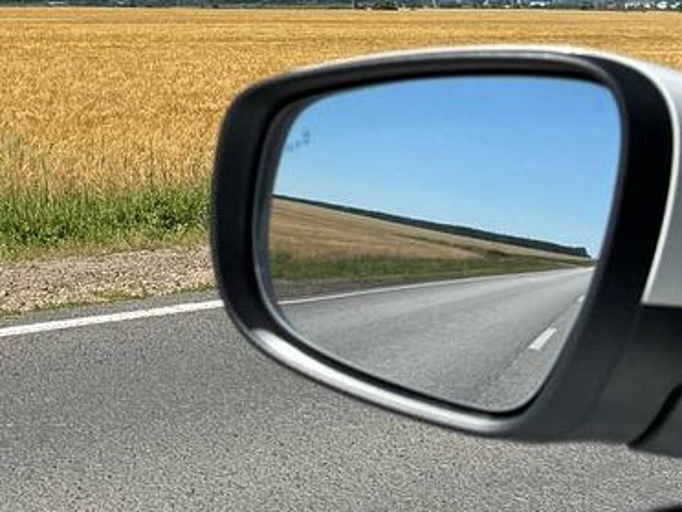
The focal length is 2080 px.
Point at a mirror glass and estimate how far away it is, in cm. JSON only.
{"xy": [442, 228], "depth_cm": 92.5}
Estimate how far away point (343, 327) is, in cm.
93.5
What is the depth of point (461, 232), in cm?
91.2
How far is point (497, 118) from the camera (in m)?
0.910
